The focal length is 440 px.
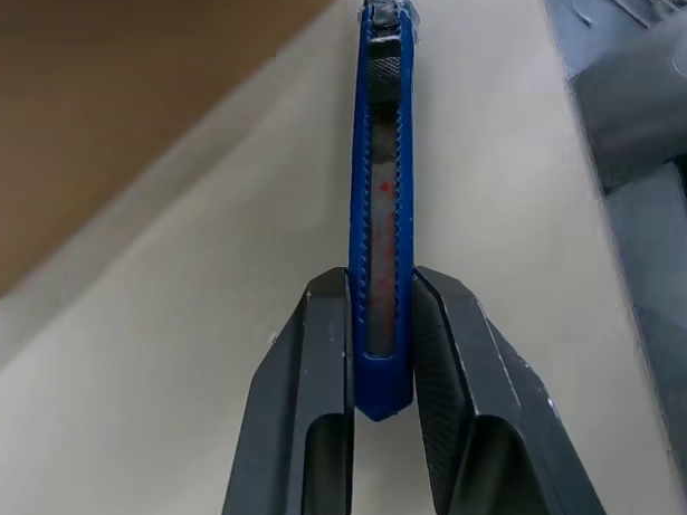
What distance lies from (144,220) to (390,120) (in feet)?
0.24

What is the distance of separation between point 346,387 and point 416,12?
110 millimetres

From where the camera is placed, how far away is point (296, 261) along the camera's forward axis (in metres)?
0.11

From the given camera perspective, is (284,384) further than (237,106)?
No

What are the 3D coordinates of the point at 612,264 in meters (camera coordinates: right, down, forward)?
(0.060, 0.001, 0.096)

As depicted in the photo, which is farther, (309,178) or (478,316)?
(309,178)

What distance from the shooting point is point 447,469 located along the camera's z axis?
0.07 meters

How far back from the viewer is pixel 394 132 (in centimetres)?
10.6

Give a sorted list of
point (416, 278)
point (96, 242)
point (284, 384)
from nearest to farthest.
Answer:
point (284, 384), point (416, 278), point (96, 242)

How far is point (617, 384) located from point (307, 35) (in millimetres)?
123

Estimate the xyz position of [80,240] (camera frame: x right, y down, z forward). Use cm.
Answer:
(-7.6, -0.5, 12.7)

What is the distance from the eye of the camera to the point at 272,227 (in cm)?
11.4

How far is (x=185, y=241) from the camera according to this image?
0.12 m

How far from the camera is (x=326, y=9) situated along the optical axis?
0.13 m

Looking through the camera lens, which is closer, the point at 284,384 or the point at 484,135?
the point at 284,384

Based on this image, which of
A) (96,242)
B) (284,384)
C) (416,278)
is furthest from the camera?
(96,242)

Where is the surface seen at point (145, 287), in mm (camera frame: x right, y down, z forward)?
(-52, 8, 117)

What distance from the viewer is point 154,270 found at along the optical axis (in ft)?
0.39

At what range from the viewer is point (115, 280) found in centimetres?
12.0

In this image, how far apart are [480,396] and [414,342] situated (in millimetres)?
24

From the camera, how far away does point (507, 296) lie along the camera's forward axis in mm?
94

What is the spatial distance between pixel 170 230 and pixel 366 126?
0.06 meters
